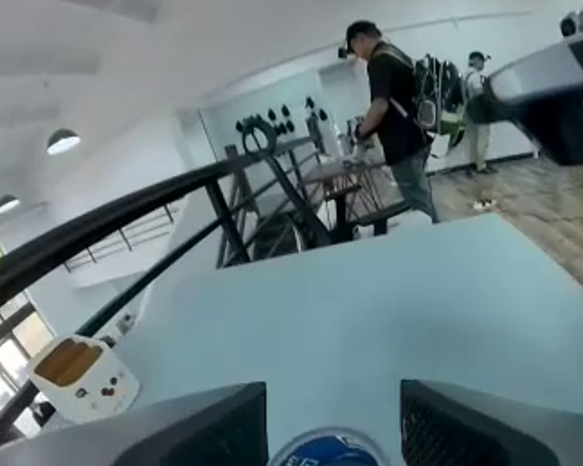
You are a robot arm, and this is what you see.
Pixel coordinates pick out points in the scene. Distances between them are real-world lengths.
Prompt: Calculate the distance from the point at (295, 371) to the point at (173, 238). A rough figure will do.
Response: About 115 in

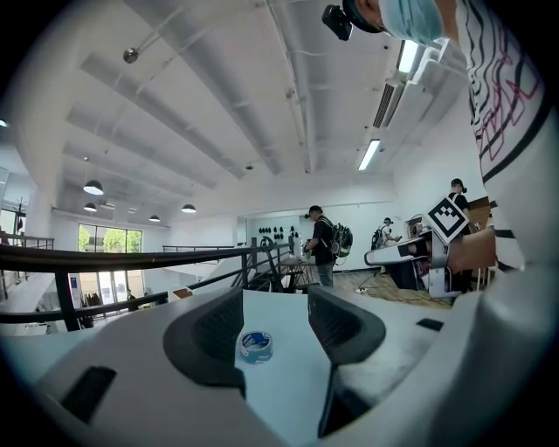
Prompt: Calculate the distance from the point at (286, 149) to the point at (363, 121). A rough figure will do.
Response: About 87 in

